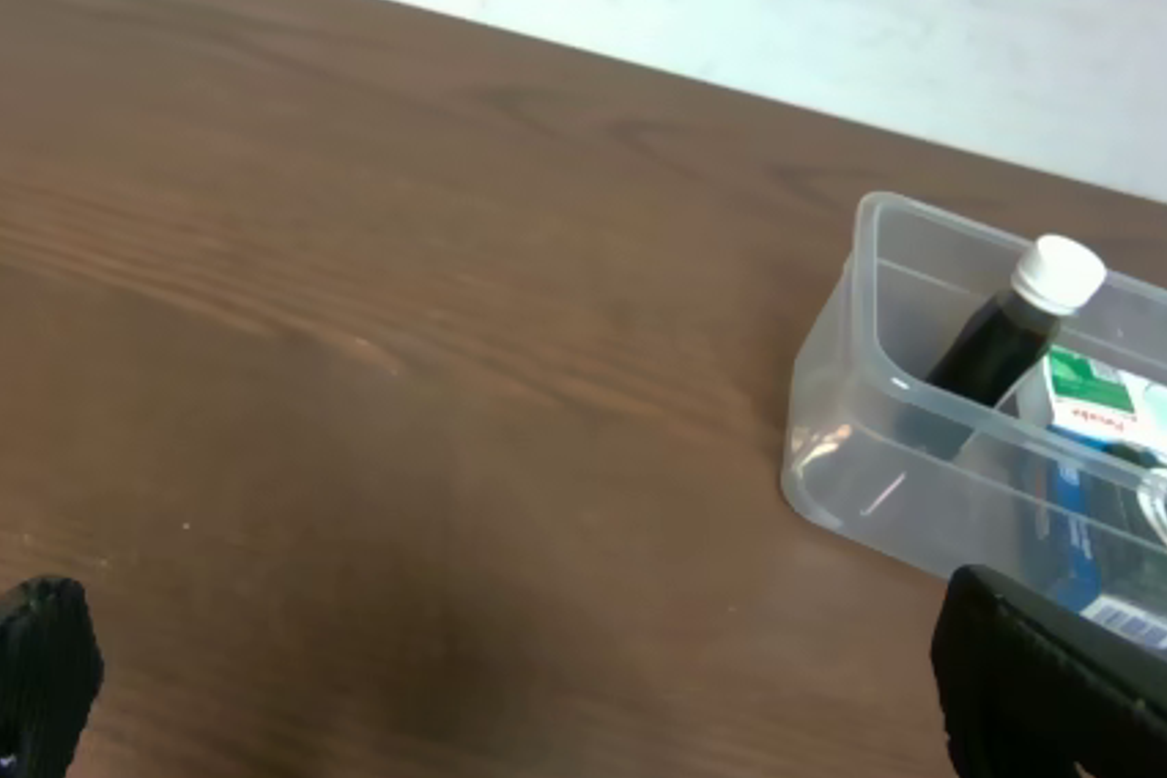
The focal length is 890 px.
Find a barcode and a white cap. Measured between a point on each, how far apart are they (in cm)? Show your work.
Barcode: pixel (1165, 631), depth ≈ 35.4 cm
White cap: pixel (1064, 275), depth ≈ 35.9 cm
Offset in the image plane ≈ 14.9 cm
Depth offset = 35.9 − 35.4 = 0.5 cm
Straight-line distance = √(offset in the image plane² + depth offset²) = √(14.9² + 0.5²) = 14.9 cm
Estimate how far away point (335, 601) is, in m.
0.320
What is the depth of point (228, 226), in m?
0.450
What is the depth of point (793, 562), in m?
0.372
